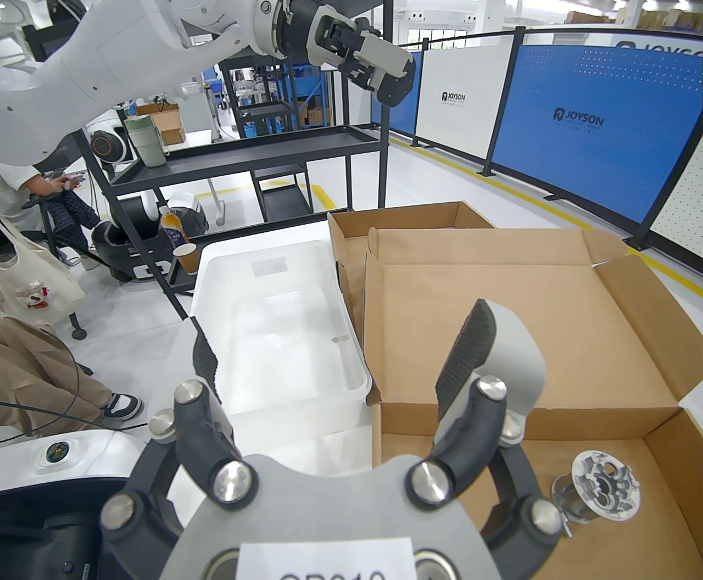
(1) If I'm looking through this camera, how far away is the spot at pixel <614, 167>? In centimetres, please.
Solution: 144.0 cm
(2) If I'm looking through this camera, how far away is the white label @ <329, 561>? In centimetres, please.
Solution: 4.6 cm
(3) If I'm looking through this camera, how far away is the spot at pixel <593, 111>? In centimetres, please.
Solution: 140.9 cm
(4) If I'm looking through this camera, how far away is the spot at pixel <422, 167>? In centimetres, please.
Solution: 249.9 cm
(5) If I'm looking through this camera, how far away is the spot at pixel <338, 328>? In centimetres, please.
Solution: 41.8 cm
(6) If I'm looking through this camera, how far away is the spot at pixel <384, 300>? In centimetres, please.
Solution: 34.4 cm
(7) Nearer to camera: the spot at pixel <403, 434>, or the spot at pixel <122, 389>?
Solution: the spot at pixel <403, 434>
